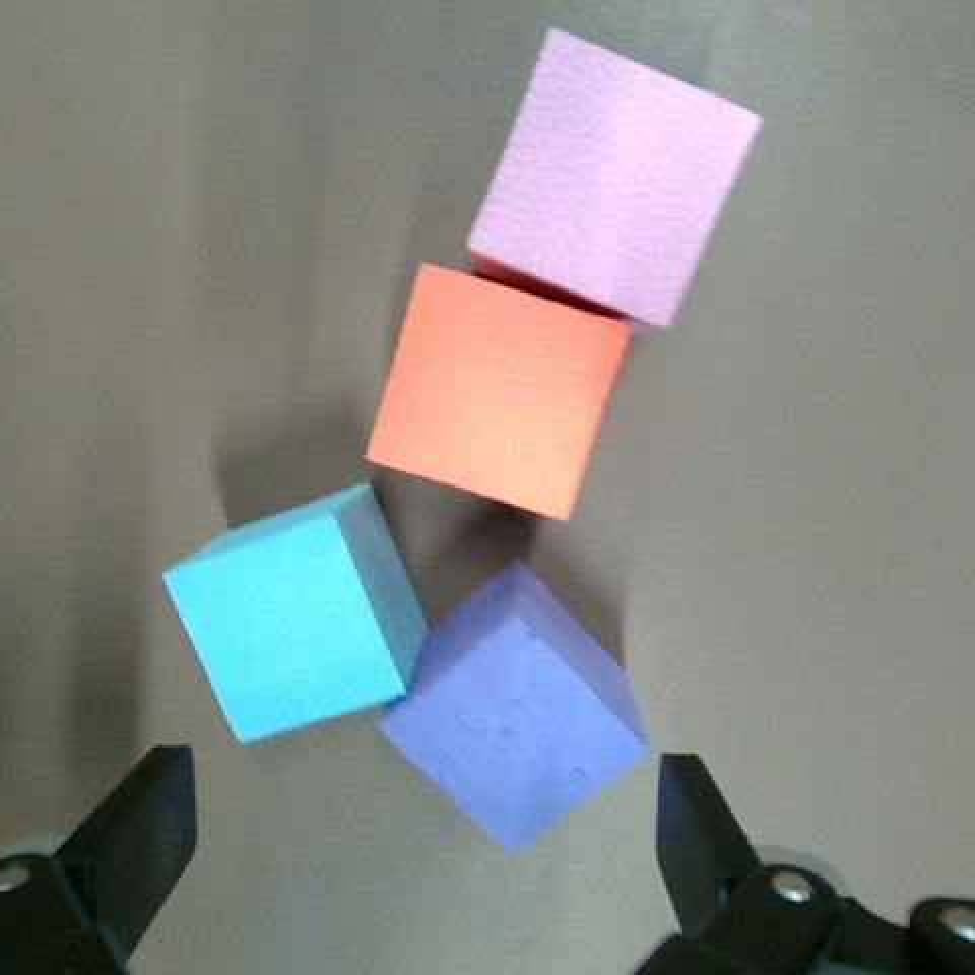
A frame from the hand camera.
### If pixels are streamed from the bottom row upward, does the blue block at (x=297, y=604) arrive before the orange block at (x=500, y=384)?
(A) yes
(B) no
A

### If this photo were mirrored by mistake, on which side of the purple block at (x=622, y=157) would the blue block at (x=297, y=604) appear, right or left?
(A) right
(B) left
A

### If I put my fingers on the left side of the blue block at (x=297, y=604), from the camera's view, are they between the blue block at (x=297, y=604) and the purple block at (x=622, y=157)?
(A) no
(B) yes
A

